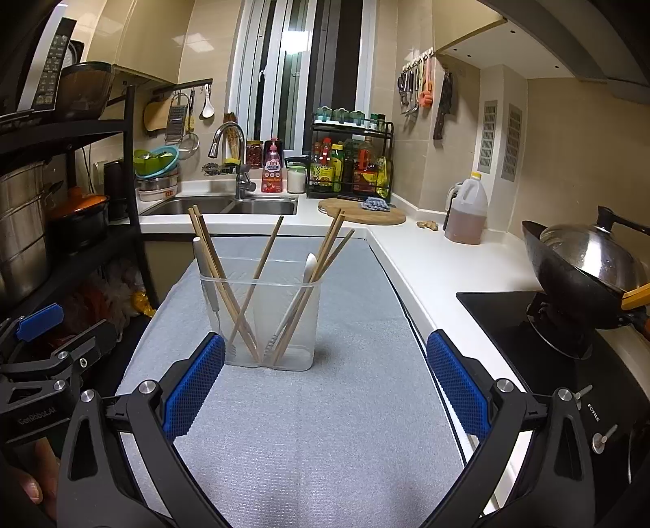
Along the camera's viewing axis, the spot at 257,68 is 104.5cm out.
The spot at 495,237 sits 79.3cm from the camera.
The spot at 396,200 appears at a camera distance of 106.8cm.
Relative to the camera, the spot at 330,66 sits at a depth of 104.4cm.
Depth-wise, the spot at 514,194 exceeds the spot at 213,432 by 49.1cm.
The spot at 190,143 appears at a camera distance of 108.2cm.
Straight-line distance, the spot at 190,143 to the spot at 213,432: 134.3cm.
